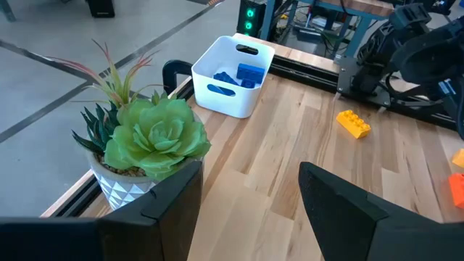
- Does nudging the orange block near (x=358, y=127) toward the left edge of the picture mean closing in on the potted plant sideways?
= yes
- In 'from the camera, the orange block near (x=358, y=127) is on the ___ of the potted plant', which option is correct, left or right?
= right
